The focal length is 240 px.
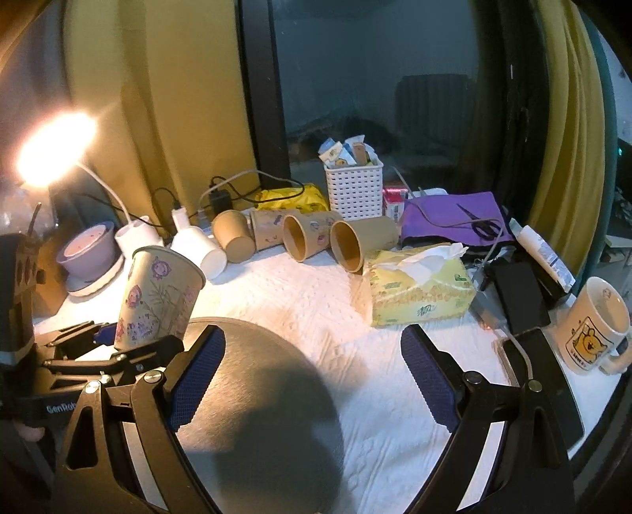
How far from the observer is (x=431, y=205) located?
1.320 feet

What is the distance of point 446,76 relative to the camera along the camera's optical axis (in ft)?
1.780

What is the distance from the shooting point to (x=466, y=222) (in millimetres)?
350

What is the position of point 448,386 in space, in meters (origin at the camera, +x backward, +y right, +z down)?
(-0.065, 0.046, 0.043)

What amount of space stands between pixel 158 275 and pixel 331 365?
0.180 metres

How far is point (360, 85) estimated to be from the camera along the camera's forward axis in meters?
0.506

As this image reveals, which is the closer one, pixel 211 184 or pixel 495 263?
pixel 495 263

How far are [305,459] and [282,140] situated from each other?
52.7cm

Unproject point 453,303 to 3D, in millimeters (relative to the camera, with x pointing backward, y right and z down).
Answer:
(-228, 151, 48)

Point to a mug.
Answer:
(592, 324)

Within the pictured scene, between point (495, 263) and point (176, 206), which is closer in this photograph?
point (495, 263)

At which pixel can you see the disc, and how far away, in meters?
[269,395], 0.205 meters

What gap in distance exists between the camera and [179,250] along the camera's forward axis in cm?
35.1

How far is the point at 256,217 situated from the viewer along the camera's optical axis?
38.1cm

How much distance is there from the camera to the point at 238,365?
0.235 metres

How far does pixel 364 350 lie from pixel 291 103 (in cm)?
52.0

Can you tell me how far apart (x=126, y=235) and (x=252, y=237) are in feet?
0.926

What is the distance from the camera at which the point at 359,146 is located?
38.4 centimetres

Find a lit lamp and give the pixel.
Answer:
[55,146]

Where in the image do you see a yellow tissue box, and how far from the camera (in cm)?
[418,292], 23.4 cm

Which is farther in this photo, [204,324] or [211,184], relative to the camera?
[211,184]

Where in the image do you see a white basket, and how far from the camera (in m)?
[353,186], 0.402 m
